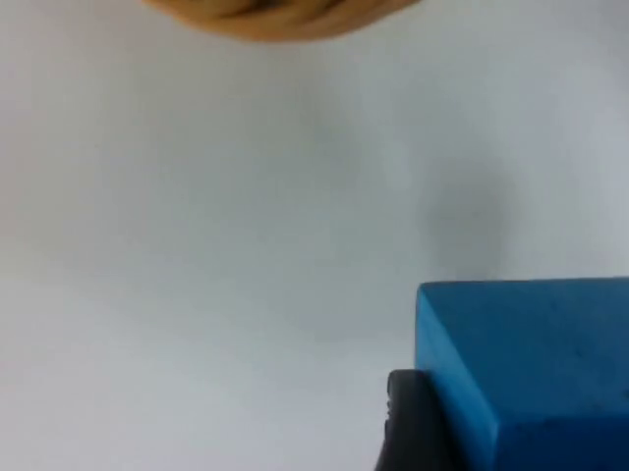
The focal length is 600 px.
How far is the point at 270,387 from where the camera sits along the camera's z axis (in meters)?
0.180

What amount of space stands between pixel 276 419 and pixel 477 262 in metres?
0.076

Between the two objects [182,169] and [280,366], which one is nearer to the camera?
[182,169]

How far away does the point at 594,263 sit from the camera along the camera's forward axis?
170mm

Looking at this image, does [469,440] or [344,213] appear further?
[344,213]

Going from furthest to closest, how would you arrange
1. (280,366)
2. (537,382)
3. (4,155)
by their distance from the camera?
(280,366) > (4,155) > (537,382)

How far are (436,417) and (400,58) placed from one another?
9.0cm

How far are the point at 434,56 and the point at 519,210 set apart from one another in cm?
4.8

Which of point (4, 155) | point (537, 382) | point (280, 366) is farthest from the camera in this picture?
point (280, 366)

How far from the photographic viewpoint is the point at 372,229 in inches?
6.44

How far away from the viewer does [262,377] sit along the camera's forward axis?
0.179 m

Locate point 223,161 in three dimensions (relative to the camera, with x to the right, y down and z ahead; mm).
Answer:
(-24, -22, 155)

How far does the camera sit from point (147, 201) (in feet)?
0.520

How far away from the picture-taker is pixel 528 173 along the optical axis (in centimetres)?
16.0

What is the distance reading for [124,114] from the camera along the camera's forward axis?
0.492 feet

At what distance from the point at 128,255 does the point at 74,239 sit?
1.4 centimetres

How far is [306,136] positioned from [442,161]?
3.6cm

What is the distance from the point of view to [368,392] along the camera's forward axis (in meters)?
0.182

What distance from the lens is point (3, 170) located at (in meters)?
0.154

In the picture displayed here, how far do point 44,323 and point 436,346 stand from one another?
0.118m

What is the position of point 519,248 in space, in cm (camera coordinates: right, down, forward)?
(5.6, 0.1, 16.7)

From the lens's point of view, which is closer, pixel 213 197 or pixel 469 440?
pixel 469 440

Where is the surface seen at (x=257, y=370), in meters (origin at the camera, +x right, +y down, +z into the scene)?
(-0.018, 0.037, 0.178)
